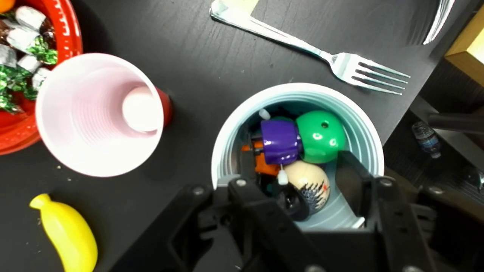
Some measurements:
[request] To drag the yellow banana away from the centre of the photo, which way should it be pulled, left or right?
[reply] Left.
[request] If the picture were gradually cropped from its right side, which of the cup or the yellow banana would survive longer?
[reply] The yellow banana.
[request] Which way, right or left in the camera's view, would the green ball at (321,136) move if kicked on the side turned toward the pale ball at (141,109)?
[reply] Right.
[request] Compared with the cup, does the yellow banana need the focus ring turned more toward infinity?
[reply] Yes.
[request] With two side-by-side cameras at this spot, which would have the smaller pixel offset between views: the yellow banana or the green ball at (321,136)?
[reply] The yellow banana.
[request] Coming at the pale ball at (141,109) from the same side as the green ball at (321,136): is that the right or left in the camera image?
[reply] Right.
